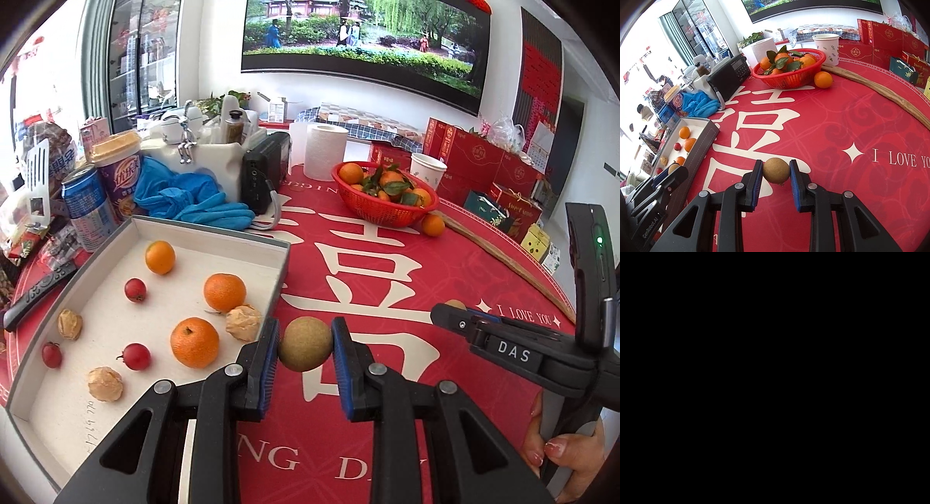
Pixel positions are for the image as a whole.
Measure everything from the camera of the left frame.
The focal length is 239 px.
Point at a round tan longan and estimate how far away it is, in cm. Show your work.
Position in the image: (305, 344)
Edges: (283, 335), (330, 355)
Span in the image = sqrt((330 - 283)^2 + (355 - 335)^2) = 51 px
Physical span: about 2.3 cm
Depth = focal length * physical span / span in the image = 239 * 2.3 / 51 = 10.8 cm
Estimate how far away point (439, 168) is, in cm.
34.8
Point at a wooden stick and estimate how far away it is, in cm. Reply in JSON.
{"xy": [508, 260], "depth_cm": 29.3}
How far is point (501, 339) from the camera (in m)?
0.090
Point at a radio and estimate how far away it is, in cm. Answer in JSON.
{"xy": [264, 174], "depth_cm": 27.8}
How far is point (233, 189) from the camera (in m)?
0.293
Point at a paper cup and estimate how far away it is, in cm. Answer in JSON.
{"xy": [426, 171], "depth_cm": 35.9}
